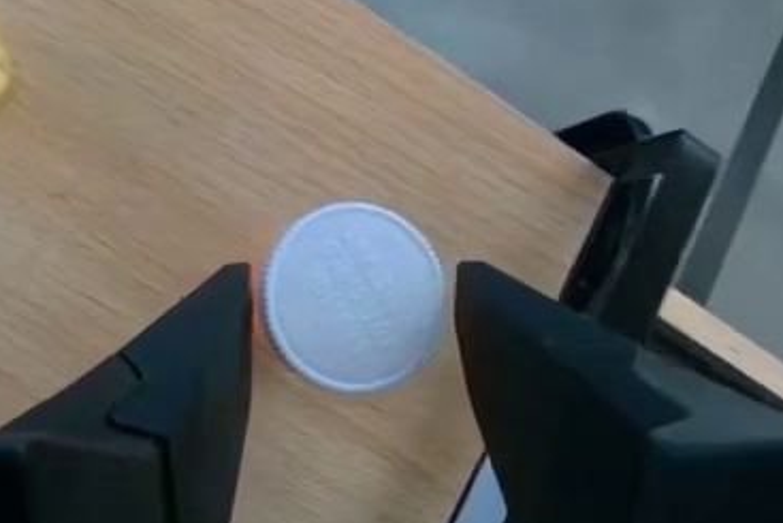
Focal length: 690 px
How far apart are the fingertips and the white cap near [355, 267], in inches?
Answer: 0.5
